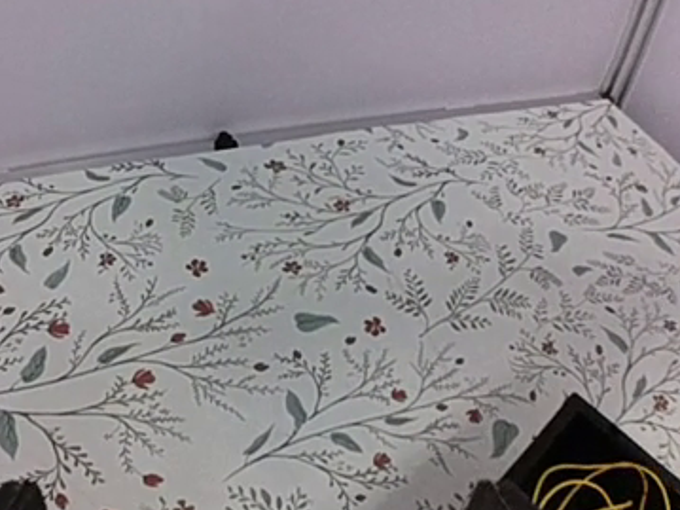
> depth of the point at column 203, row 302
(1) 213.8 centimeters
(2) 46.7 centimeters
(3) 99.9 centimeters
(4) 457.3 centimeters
2
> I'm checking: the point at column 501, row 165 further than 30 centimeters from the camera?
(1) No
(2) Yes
2
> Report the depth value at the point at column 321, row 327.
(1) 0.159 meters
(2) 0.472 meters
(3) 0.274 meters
2
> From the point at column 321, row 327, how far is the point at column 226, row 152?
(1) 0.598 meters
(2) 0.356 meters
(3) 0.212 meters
3
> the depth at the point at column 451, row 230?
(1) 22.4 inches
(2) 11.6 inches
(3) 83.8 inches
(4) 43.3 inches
1
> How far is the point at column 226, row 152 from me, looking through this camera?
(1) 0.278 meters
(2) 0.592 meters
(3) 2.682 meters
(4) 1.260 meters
2
